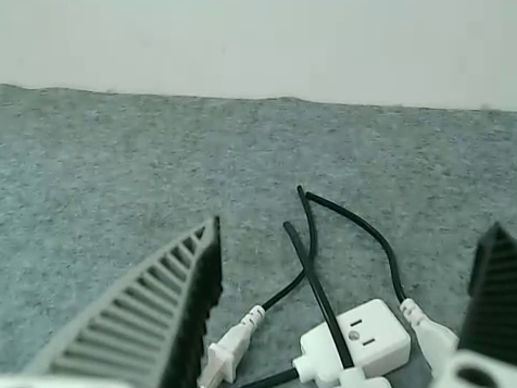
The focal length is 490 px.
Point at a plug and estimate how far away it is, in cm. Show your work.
Pixel: (225, 354)
Opposite edges: (212, 344), (242, 358)
Apparent size = sqrt((242 - 212)^2 + (358 - 344)^2) = 33 px
Real size ≈ 1.7 cm
Distance = focal length * real size / apparent size = 490 * 1.7 / 33 = 25.2 cm
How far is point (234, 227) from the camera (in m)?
0.338
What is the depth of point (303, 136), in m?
0.436
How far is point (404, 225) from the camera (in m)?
0.332
